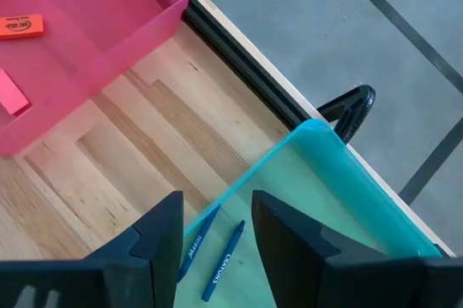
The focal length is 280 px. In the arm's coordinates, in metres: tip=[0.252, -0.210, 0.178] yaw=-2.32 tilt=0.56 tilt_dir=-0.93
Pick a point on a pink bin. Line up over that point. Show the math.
Pink bin: at (78, 85)
Spot straight below the gripper: (185, 206)
Offset right in the image ≈ -0.104 m
Offset up in the image ≈ 0.108 m
Image right, in the arm's axes = (cos(yaw), sin(yaw)) = (cos(-2.32), sin(-2.32)) = (-0.681, -0.732)
Image up, in the arm's axes = (-sin(yaw), cos(yaw)) = (0.732, -0.681)
Move = offset right · image right + offset up · image up = -0.104 · (-0.681, -0.732) + 0.108 · (0.732, -0.681) = (0.150, 0.003) m
Target = tip + move = (0.252, -0.210) + (0.150, 0.003) = (0.402, -0.207) m
Length of the move = √(0.150² + 0.003²) = 0.150 m
Already lined up (within 0.02 m)? 0.150 ≥ 0.02, so no
